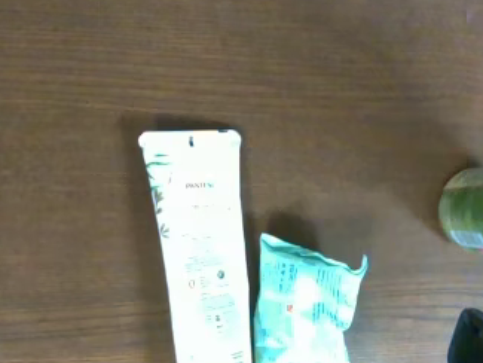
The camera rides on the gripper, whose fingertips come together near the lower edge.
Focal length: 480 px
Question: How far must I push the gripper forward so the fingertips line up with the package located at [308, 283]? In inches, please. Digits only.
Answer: 7.6

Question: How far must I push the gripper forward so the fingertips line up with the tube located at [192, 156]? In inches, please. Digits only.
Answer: 9.5

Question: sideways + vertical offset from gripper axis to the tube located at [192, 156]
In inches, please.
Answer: right: 0.3, down: 2.5

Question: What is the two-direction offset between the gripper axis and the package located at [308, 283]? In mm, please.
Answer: right: 86, down: 138

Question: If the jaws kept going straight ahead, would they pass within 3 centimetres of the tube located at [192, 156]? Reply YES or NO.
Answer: NO

